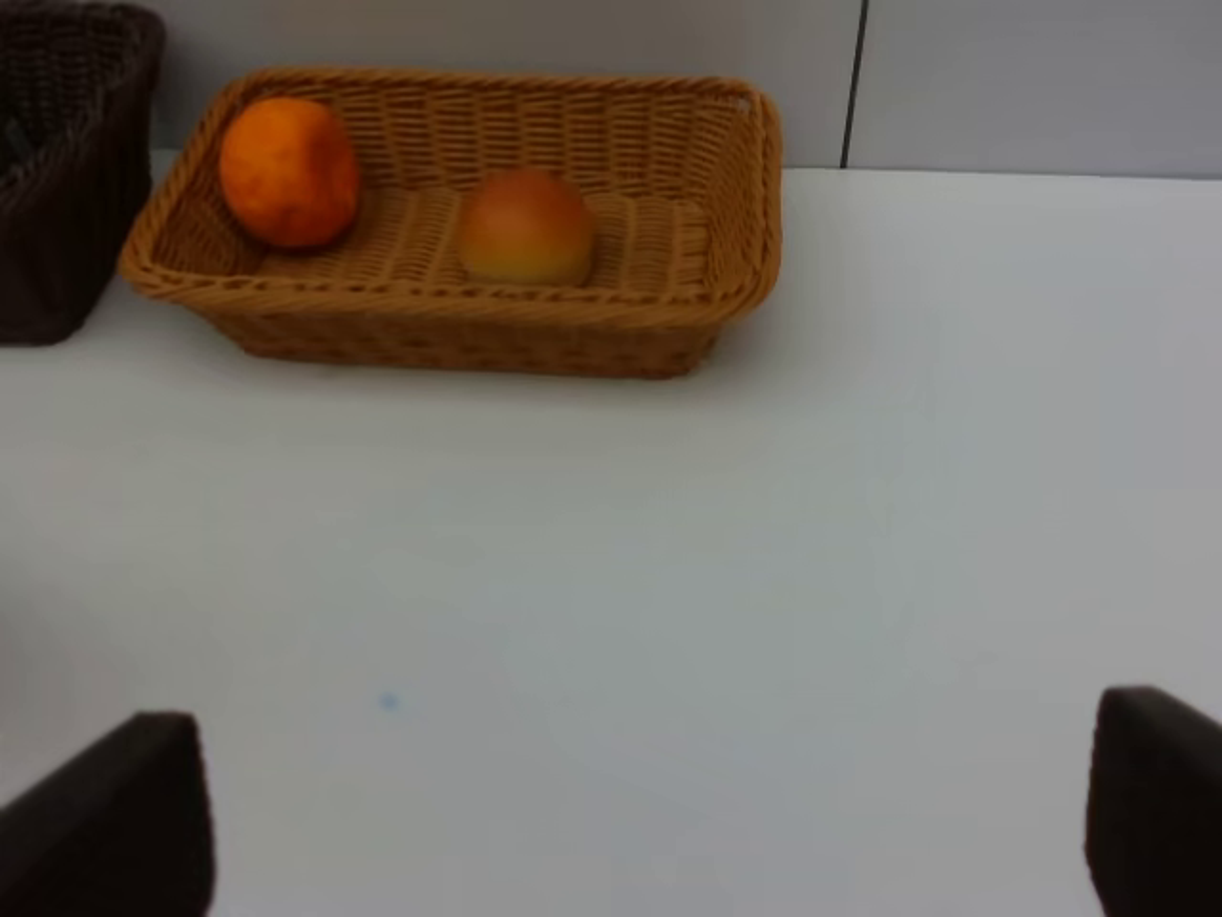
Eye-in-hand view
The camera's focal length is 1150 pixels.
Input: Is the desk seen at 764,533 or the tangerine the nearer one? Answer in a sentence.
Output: Measured from the camera, the closer of the desk and the tangerine is the desk.
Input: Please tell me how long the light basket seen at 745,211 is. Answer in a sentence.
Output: At its longest, the light basket seen at 745,211 measures roughly 294 millimeters.
